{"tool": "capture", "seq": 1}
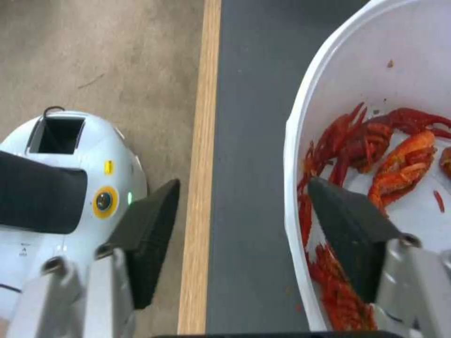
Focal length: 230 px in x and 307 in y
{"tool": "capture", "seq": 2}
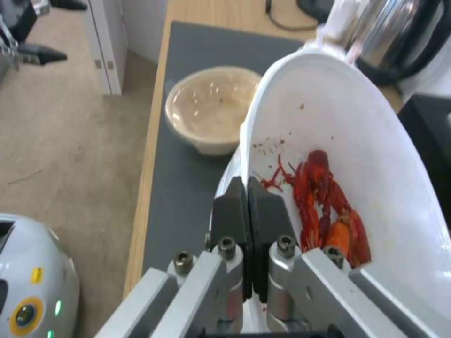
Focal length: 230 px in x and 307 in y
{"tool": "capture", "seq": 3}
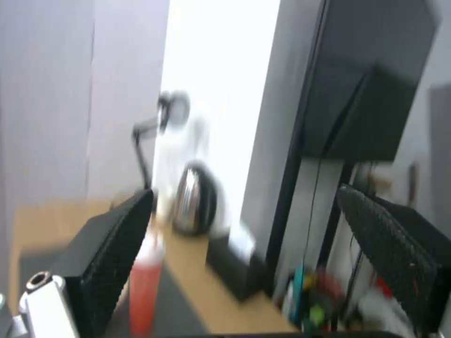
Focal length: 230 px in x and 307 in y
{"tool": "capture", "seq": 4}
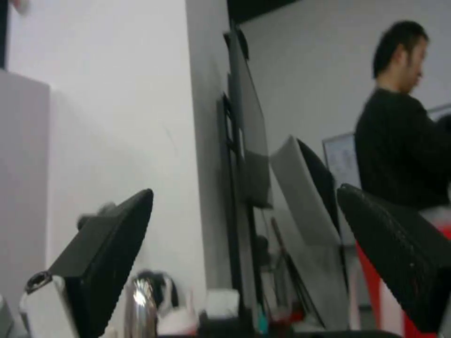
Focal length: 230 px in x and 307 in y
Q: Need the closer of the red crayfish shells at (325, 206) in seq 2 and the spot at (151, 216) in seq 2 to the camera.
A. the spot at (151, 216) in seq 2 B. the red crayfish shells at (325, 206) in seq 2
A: B
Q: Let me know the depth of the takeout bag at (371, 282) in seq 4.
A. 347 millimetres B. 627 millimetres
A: A
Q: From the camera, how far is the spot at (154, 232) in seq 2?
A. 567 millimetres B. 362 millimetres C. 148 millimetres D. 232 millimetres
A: B
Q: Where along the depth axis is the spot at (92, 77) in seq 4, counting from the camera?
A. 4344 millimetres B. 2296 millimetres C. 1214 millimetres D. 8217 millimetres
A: C
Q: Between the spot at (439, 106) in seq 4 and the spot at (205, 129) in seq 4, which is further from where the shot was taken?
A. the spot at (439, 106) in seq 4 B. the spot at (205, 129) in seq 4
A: A
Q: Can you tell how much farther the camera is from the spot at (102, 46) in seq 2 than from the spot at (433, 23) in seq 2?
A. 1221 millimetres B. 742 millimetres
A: B
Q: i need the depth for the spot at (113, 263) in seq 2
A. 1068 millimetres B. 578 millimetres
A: A
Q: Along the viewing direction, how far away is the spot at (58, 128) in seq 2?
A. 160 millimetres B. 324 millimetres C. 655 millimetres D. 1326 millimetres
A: D
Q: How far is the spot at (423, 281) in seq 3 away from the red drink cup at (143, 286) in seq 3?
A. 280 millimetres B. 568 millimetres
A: B
